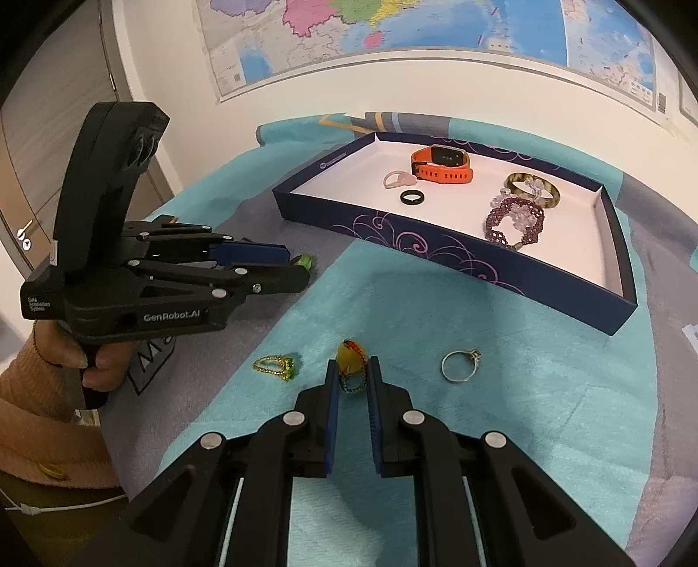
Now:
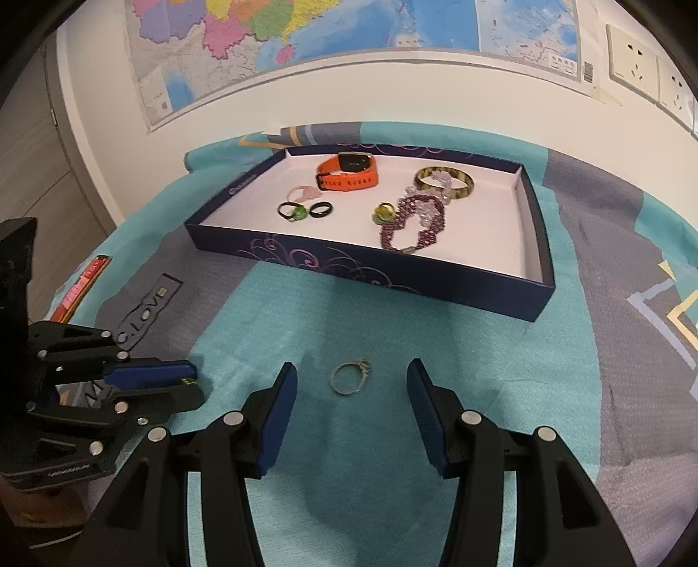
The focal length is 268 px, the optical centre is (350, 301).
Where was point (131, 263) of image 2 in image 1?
hidden
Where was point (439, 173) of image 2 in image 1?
[533, 180]
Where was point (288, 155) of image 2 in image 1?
[376, 139]
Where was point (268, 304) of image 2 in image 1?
[372, 283]
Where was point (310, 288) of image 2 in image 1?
[417, 273]
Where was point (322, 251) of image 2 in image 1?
[436, 237]
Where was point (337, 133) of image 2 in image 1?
[426, 125]
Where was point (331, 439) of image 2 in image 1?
hidden
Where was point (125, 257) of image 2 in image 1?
[194, 219]
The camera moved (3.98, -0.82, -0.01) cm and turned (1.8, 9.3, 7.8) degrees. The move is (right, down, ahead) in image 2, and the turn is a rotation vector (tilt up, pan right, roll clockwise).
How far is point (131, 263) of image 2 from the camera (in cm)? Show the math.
Same point in image 1: hidden, so can't triangulate
Depth ≈ 24.8 cm
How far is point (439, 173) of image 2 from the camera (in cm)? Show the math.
Same point in image 1: (533, 180)
Lens distortion: too large to triangulate
Depth ≈ 25.3 cm
